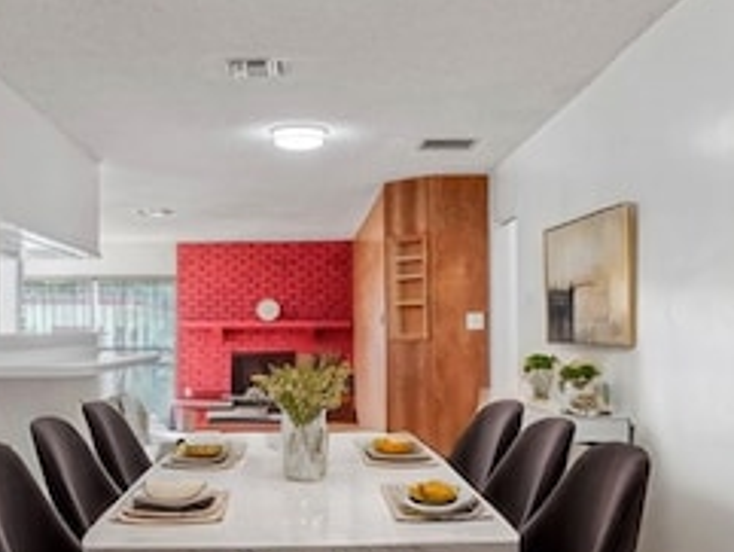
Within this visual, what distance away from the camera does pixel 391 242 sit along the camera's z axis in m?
7.52

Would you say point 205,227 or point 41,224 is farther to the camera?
point 205,227

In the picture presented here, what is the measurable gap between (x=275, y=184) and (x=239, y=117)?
2302mm

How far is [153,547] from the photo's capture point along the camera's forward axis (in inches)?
67.9

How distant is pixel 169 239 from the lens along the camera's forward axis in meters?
11.3

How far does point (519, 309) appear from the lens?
6.23 meters

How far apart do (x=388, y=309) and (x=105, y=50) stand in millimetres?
4314

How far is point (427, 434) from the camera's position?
702 cm

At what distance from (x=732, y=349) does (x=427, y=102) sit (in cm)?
232

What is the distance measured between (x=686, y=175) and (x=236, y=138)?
2.99 metres

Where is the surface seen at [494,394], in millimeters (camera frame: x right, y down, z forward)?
(1000, 969, 6998)

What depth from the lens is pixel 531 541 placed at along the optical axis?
2503 mm

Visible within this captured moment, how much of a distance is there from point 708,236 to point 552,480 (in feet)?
3.77

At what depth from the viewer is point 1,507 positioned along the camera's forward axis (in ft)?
6.82

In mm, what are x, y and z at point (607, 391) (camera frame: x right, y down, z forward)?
(1155, 575, 4293)

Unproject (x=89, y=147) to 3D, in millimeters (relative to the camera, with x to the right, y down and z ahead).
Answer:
(-1886, -854, 5731)

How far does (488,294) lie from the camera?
722 cm

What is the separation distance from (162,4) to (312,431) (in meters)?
1.77

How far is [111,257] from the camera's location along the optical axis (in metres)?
11.6
